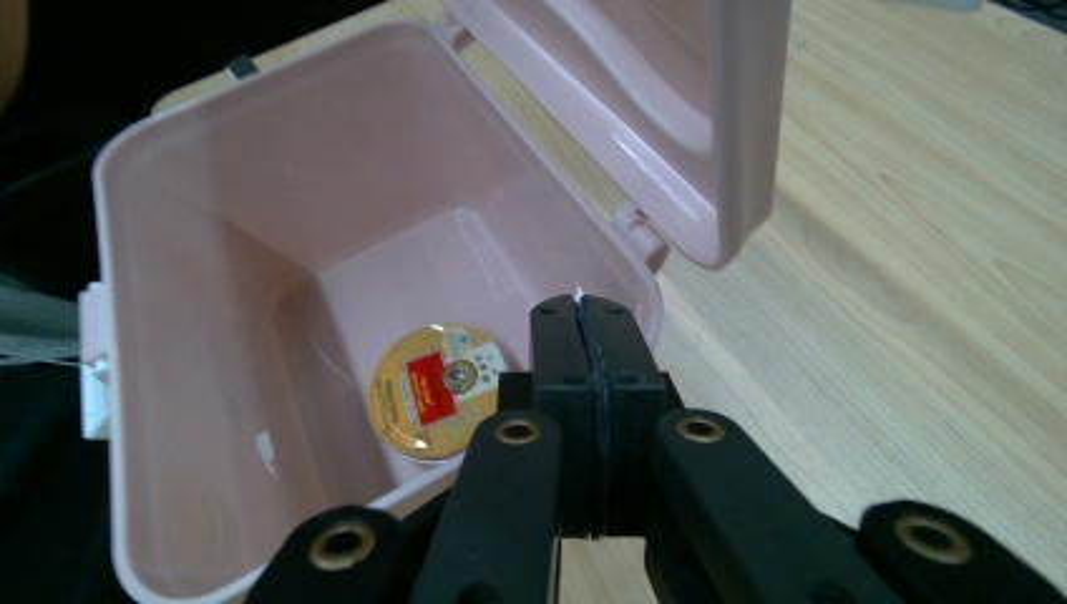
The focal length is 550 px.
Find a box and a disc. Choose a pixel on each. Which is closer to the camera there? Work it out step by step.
Box: pixel (338, 207), depth ≈ 31.5 cm
Disc: pixel (431, 396), depth ≈ 26.2 cm
Compare the depths: 26.2 < 31.5
Closer: disc
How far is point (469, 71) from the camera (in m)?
0.230
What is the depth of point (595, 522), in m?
0.080
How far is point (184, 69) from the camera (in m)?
0.576
